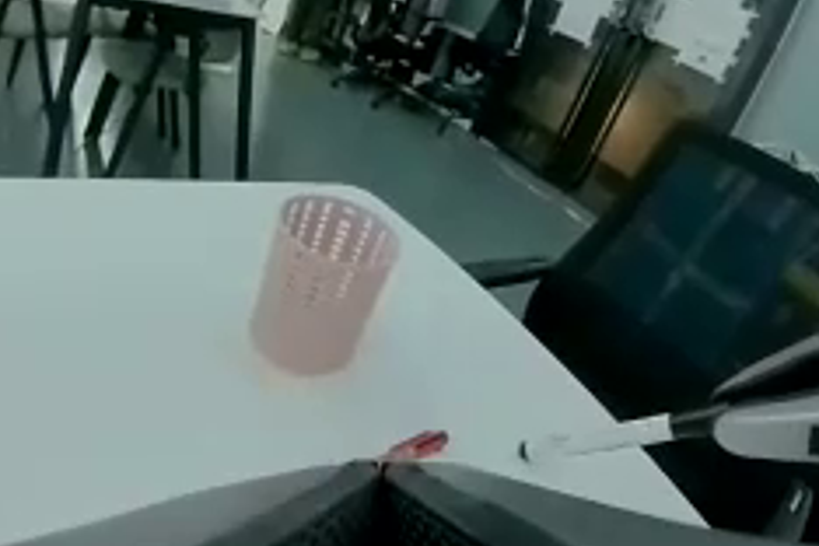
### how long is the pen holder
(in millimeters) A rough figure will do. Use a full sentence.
The length of the pen holder is about 128 mm.

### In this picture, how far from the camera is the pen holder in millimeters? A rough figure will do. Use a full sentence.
From the lens, the pen holder is about 349 mm away.

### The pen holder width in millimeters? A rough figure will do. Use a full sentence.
The estimated width of the pen holder is 80 mm.

